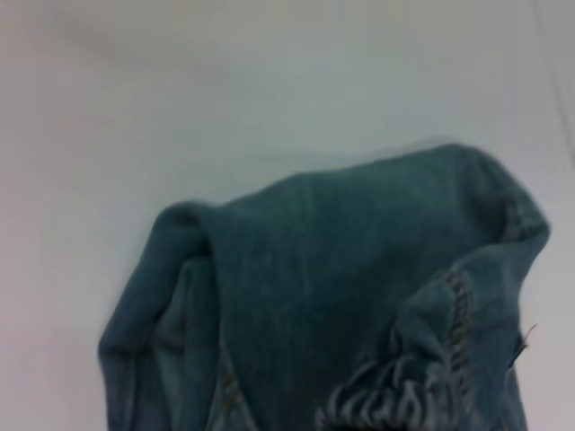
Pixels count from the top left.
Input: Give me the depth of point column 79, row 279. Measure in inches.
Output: The camera is 7.8 inches from point column 79, row 279.
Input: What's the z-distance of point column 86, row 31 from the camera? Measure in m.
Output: Point column 86, row 31 sits about 0.226 metres away.
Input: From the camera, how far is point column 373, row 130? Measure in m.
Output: The camera is 0.295 metres from point column 373, row 130.
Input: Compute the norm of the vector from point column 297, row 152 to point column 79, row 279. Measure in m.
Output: Roughly 0.117 metres in a straight line.
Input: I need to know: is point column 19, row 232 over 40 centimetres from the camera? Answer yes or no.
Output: no
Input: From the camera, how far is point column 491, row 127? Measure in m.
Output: Close to 0.348 metres.
